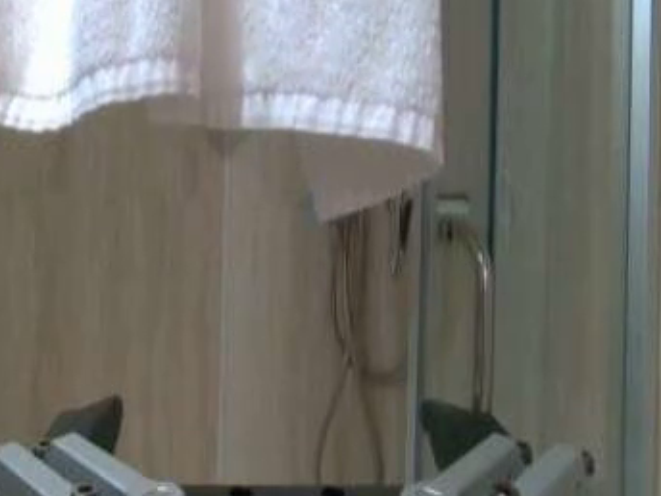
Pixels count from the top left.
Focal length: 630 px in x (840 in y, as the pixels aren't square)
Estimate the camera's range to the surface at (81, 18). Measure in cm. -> Roughly 33.3 cm
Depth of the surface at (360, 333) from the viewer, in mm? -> Roughly 1092 mm
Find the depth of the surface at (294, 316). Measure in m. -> Roughly 1.200 m
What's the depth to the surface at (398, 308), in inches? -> Roughly 41.0 in
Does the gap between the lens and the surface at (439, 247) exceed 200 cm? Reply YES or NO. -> NO
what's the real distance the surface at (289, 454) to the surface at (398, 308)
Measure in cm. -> Roughly 33.5 cm
